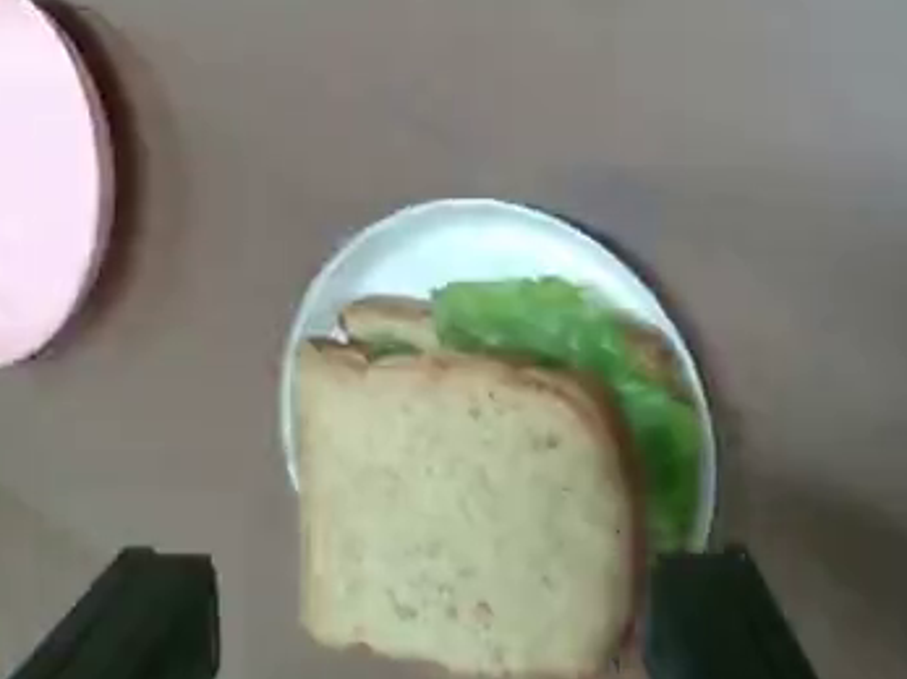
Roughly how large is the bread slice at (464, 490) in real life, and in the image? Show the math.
Actual size: about 10.8 cm
Edges: (447, 670), (478, 358)
Size in the image = sqrt((478 - 447)^2 + (670 - 358)^2) = 314 px
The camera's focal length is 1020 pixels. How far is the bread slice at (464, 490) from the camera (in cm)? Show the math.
Distance from the camera = focal length * actual size / size in the image = 1020 * 10.8 / 314 = 35.1 cm
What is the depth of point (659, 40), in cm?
36.1
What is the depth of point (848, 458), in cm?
34.1
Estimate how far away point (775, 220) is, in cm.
34.7
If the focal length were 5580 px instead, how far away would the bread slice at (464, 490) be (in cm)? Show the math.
Distance from the camera = focal length * actual size / size in the image = 5580 * 10.8 / 314 = 191.9 cm
